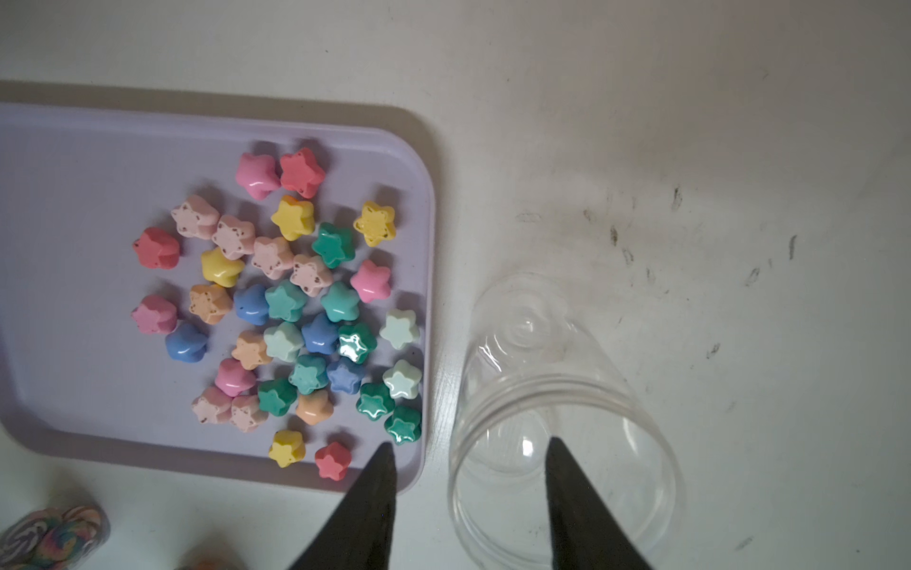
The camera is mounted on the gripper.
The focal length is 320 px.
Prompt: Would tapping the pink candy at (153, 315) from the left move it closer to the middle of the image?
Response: yes

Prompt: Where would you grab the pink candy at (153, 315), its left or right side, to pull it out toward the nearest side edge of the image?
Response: left

